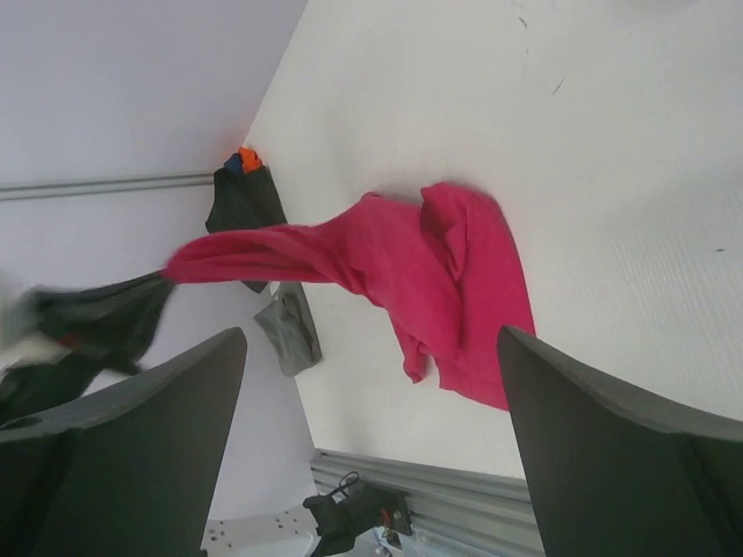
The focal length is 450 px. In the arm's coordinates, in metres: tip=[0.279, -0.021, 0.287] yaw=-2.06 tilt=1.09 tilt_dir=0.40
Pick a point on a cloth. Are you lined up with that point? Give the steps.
Cloth: at (437, 261)
Spot straight below the gripper: (718, 242)
Error right in the picture ≈ -0.240 m
Error up in the picture ≈ -0.058 m
Picture right, in the arm's axes = (cos(yaw), sin(yaw)) = (cos(-2.06), sin(-2.06)) = (-0.470, -0.883)
Picture up, in the arm's axes = (-sin(yaw), cos(yaw)) = (0.883, -0.470)
Move = error right · picture right + error up · picture up = -0.240 · (-0.470, -0.883) + (-0.058) · (0.883, -0.470) = (0.062, 0.239) m
Goal = tip + move = (0.279, -0.021) + (0.062, 0.239) = (0.341, 0.218) m
Length of the move = √(0.062² + 0.239²) = 0.247 m
Lined up (within 0.02 m)? 0.247 ≥ 0.02, so no
